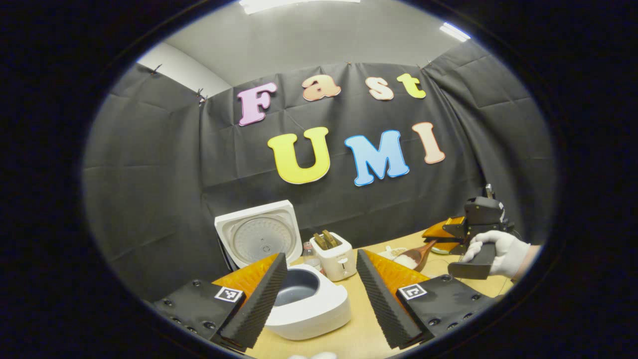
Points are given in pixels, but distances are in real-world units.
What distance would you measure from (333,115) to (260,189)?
653mm

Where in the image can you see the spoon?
(414, 256)

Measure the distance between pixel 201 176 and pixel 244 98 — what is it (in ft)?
2.186

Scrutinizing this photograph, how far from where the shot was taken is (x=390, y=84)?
2.768ft

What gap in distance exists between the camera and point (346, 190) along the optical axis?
86.5cm

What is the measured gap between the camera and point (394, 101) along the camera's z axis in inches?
33.28

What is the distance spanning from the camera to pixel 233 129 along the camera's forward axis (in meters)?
0.870

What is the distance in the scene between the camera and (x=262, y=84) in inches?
35.16

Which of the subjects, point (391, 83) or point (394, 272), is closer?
point (394, 272)

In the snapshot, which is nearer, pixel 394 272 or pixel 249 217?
pixel 394 272

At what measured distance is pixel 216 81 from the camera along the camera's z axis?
154.1cm

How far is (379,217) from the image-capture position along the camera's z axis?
2.794ft

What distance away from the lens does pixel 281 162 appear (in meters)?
0.873

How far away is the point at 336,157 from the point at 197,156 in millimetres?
906

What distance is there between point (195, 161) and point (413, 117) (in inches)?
57.10

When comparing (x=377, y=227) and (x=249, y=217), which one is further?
(x=377, y=227)

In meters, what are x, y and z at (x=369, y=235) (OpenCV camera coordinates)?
(0.298, 0.367, 0.857)

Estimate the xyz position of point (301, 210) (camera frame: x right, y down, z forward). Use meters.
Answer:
(-0.094, 0.185, 0.866)
